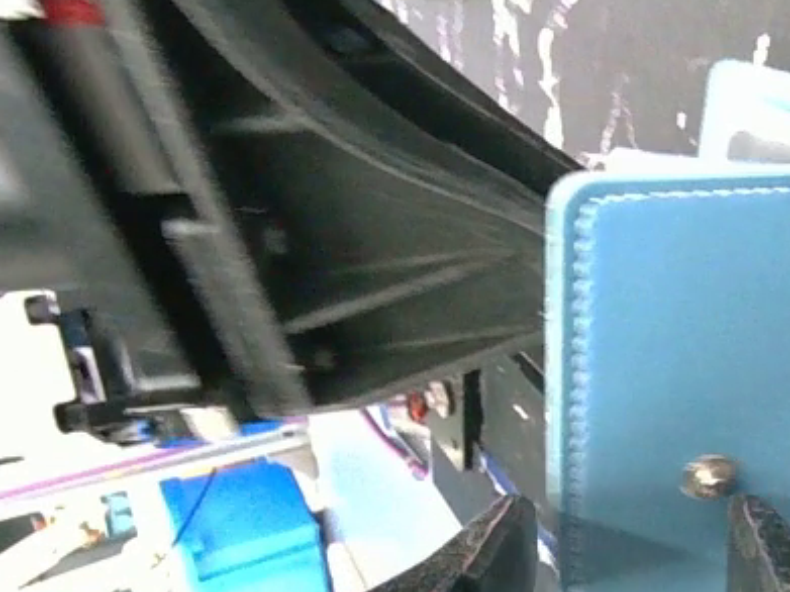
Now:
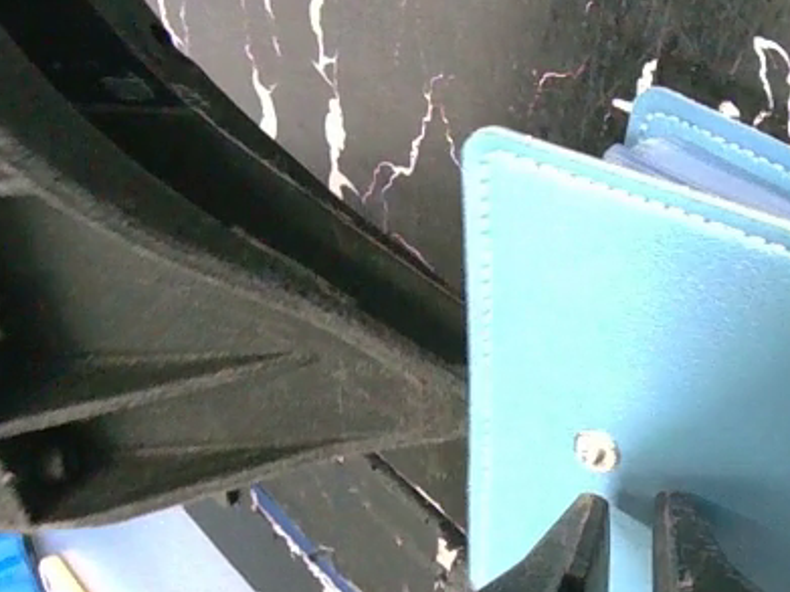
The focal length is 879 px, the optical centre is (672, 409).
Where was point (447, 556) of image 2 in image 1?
hidden
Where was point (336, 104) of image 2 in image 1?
[555, 112]
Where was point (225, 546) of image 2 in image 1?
[461, 512]
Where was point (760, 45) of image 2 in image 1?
out of view
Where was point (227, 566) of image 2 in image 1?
hidden
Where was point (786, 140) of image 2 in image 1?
out of view
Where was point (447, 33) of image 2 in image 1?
[630, 43]
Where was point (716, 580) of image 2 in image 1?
on the gripper
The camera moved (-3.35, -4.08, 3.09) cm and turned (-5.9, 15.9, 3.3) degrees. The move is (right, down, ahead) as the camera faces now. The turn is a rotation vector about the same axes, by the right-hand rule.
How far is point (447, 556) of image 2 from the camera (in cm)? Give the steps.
In image 1: hidden, so can't triangulate
Estimated depth ≈ 26.0 cm
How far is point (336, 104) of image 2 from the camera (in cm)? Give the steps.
In image 1: (555, 112)
Lens distortion: small
Corrected for the turn = (555, 112) rotated by (5.9, -15.9, -3.3) degrees = (256, -8)
Parallax in y = -8 - 104 = -112 px
Pixels from centre = -8 - 409 = -417 px
Depth = (focal length · move down - pixels from centre · move ahead) / parallax = (879 · (-4.08) - (-417) · 3.09) / (-112) = (-3586.32 - (-1288.53)) / (-112) = -2297.79 / (-112) = 20.5 cm
